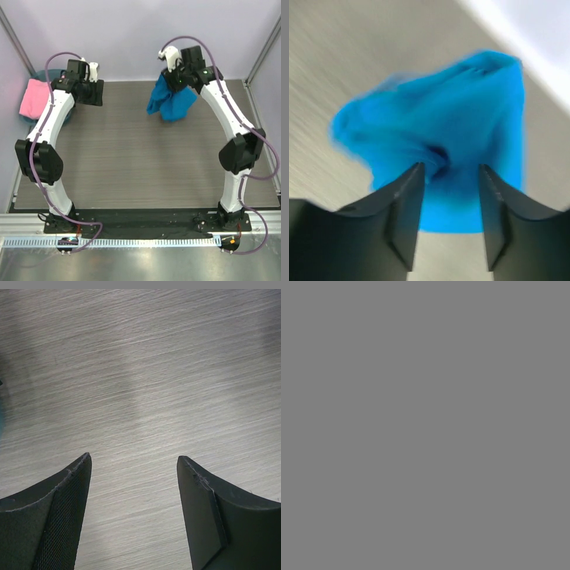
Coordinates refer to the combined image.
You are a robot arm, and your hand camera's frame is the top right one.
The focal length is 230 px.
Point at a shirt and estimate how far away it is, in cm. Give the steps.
Location: (442, 140)
Opposite edges: (419, 77), (465, 232)
Size in the image = √((465 - 419)² + (232 - 77)²) = 162 px
Real size ≈ 11.0 cm
Distance from the camera = focal length × real size / size in the image = 230 × 11.0 / 162 = 15.6 cm
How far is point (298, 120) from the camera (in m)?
0.354
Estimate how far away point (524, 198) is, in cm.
8.9
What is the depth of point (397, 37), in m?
0.384
